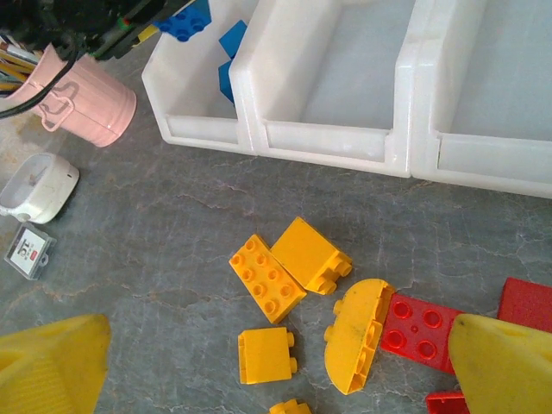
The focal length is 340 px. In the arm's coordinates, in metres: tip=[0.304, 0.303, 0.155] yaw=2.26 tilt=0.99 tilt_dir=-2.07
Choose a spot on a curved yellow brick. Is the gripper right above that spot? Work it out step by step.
Curved yellow brick: pixel (360, 312)
Going straight down, the gripper lands at: (385, 345)
Gap right in the image ~ -0.008 m
Gap up in the image ~ 0.017 m
Image right, in the arm's axes = (cos(yaw), sin(yaw)) = (cos(2.26), sin(2.26)) = (-0.636, 0.772)
Image up, in the arm's axes = (-sin(yaw), cos(yaw)) = (-0.772, -0.636)
Move = gap right * image right + gap up * image up = -0.008 * (-0.636, 0.772) + 0.017 * (-0.772, -0.636) = (-0.008, -0.017) m
Target = tip + move = (0.304, 0.303) + (-0.008, -0.017) = (0.296, 0.286) m
Distance to move = sqrt((-0.008)**2 + (-0.017)**2) = 0.019 m
Lined up (within 0.02 m)? 0.019 < 0.02, so yes
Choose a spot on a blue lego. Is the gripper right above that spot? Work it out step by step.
Blue lego: pixel (230, 40)
Going straight down, the gripper lands at: (385, 345)
Gap right in the image ~ -0.110 m
Gap up in the image ~ 0.284 m
Image right, in the arm's axes = (cos(yaw), sin(yaw)) = (cos(2.26), sin(2.26)) = (-0.636, 0.772)
Image up, in the arm's axes = (-sin(yaw), cos(yaw)) = (-0.772, -0.636)
Move = gap right * image right + gap up * image up = -0.110 * (-0.636, 0.772) + 0.284 * (-0.772, -0.636) = (-0.149, -0.266) m
Target = tip + move = (0.304, 0.303) + (-0.149, -0.266) = (0.155, 0.037) m
Distance to move = sqrt((-0.149)**2 + (-0.266)**2) = 0.305 m
Lined up (within 0.02 m)? 0.305 >= 0.02, so no
